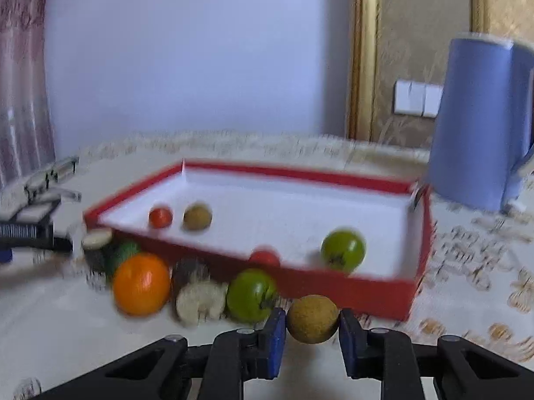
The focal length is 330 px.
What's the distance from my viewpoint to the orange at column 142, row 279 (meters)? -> 0.193 meters
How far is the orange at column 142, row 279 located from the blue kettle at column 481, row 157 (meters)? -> 0.387 meters
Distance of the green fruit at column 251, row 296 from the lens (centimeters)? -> 19.5 centimeters
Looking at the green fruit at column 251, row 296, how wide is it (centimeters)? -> 3.1 centimeters
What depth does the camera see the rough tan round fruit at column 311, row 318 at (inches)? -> 5.2 inches
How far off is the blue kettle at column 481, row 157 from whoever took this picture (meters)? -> 0.361 meters
